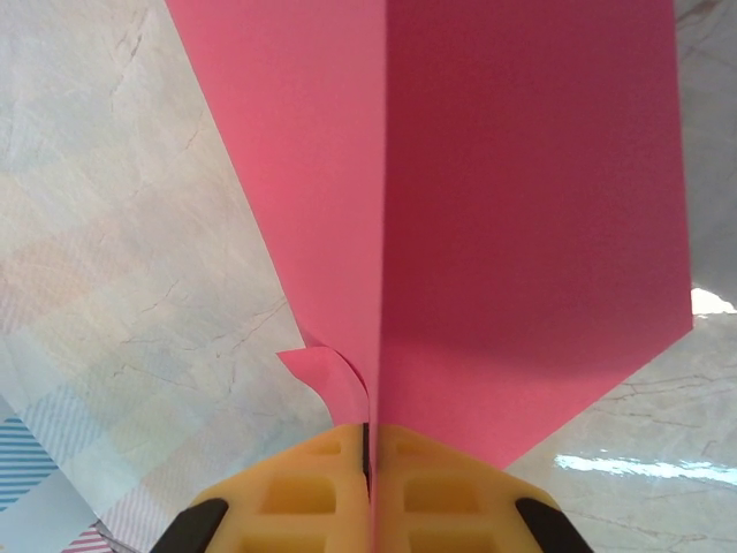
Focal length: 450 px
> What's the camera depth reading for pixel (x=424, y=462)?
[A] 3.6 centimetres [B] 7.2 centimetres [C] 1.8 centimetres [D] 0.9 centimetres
B
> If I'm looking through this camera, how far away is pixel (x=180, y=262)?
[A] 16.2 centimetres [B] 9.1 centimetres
A
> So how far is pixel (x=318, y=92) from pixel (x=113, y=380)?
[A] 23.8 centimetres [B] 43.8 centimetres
A
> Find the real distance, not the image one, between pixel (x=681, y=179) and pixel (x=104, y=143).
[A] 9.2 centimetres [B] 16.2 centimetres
B
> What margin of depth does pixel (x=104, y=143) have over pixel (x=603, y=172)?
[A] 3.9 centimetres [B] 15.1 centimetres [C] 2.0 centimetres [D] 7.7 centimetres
D
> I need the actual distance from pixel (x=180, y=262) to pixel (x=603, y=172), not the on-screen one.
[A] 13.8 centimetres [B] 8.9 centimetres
A
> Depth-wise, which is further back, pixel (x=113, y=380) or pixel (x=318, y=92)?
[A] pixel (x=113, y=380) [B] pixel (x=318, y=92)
A
